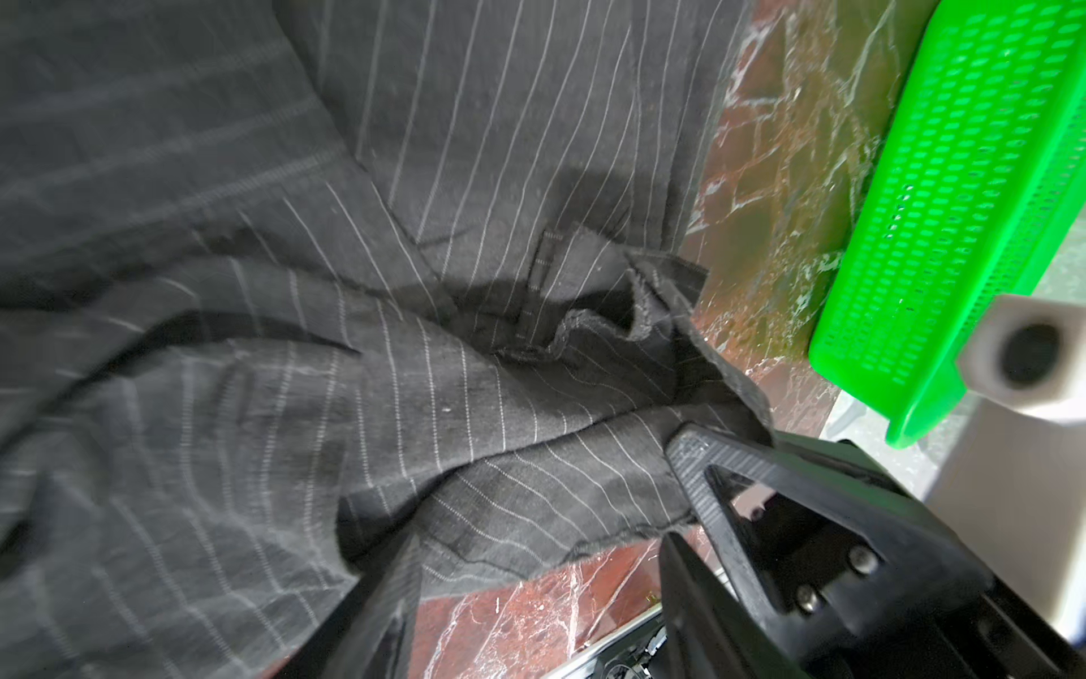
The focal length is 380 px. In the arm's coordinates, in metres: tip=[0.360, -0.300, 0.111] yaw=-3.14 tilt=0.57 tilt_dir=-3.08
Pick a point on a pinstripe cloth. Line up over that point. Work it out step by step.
Pinstripe cloth: pixel (348, 295)
Going straight down, the gripper lands at: (462, 447)
Offset right in the image ≈ -0.023 m
Offset up in the image ≈ 0.048 m
Image right, in the arm's axes = (cos(yaw), sin(yaw)) = (cos(-3.14), sin(-3.14)) = (-1.000, -0.002)
Image up, in the arm's axes = (-sin(yaw), cos(yaw)) = (0.002, -1.000)
Move = offset right * image right + offset up * image up = -0.023 * (-1.000, -0.002) + 0.048 * (0.002, -1.000) = (0.023, -0.048) m
Goal = tip + move = (0.360, -0.300) + (0.023, -0.048) = (0.383, -0.348) m
Length of the move = sqrt(0.023^2 + (-0.048)^2) = 0.053 m
Lined up to begin with (within 0.02 m)? 0.053 >= 0.02, so no
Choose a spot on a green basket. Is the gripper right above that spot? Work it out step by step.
Green basket: pixel (978, 185)
Going straight down, the gripper lands at: (462, 447)
Offset right in the image ≈ 0.375 m
Offset up in the image ≈ 0.066 m
Image right, in the arm's axes = (cos(yaw), sin(yaw)) = (cos(-3.14), sin(-3.14)) = (-1.000, -0.002)
Image up, in the arm's axes = (-sin(yaw), cos(yaw)) = (0.002, -1.000)
Move = offset right * image right + offset up * image up = 0.375 * (-1.000, -0.002) + 0.066 * (0.002, -1.000) = (-0.375, -0.067) m
Goal = tip + move = (0.360, -0.300) + (-0.375, -0.067) = (-0.015, -0.367) m
Length of the move = sqrt((-0.375)^2 + (-0.067)^2) = 0.381 m
Lined up (within 0.02 m)? 0.381 >= 0.02, so no
